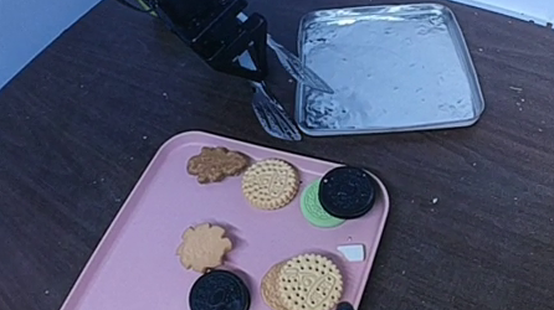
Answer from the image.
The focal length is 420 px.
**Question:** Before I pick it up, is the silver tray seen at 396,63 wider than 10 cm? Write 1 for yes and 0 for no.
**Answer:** 1

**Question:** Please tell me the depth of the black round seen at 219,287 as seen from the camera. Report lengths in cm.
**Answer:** It's about 29 cm away.

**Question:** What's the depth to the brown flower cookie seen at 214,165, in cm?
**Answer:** Depth: 37 cm.

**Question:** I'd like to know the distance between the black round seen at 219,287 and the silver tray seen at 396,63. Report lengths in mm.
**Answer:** About 288 mm, straight-line.

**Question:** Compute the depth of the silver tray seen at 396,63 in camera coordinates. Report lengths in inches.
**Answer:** 17 in.

